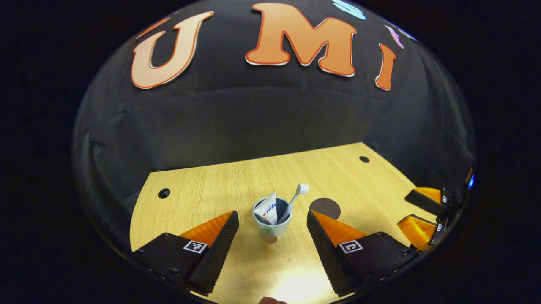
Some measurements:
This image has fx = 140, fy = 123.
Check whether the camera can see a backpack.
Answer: no
